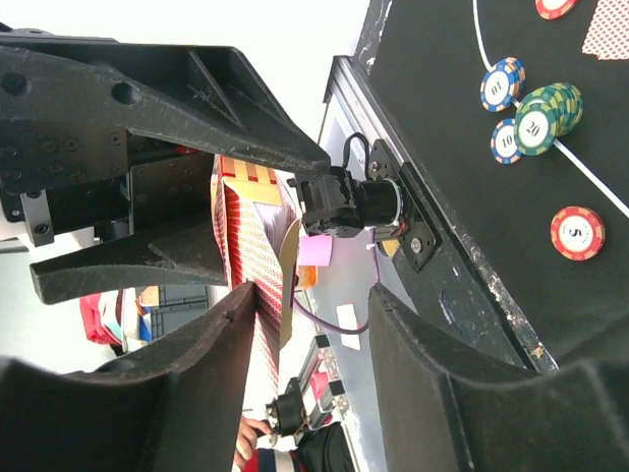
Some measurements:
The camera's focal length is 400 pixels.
What depth does the camera see point (x=183, y=304) at? Tell me briefly.
Looks like 251.5 centimetres.
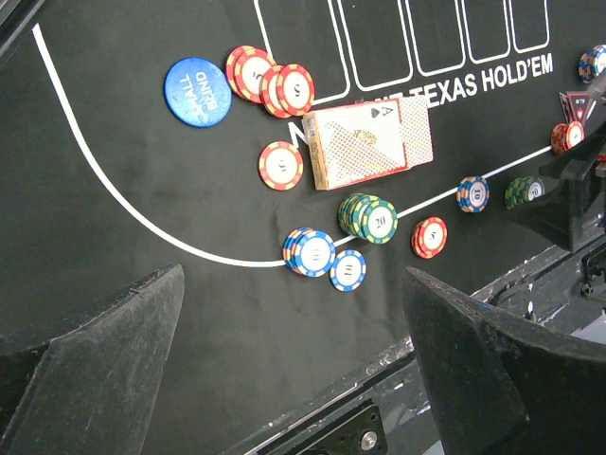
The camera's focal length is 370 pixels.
What depth does the camera see point (x=380, y=380) at? Tell me briefly.
Looks like 39.5 centimetres.
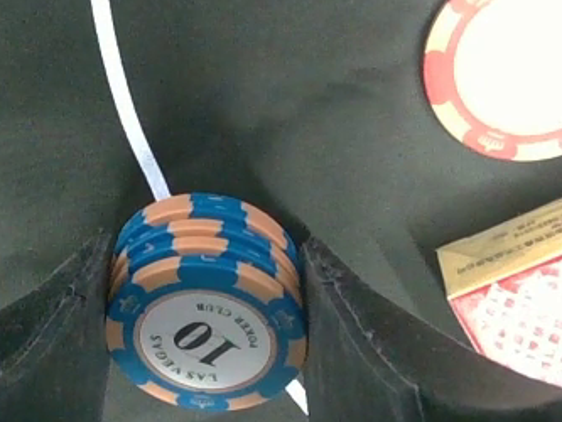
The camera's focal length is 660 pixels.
What depth does the camera see point (x=351, y=49) at? Tell me briefly.
Looks like 13.2 centimetres.
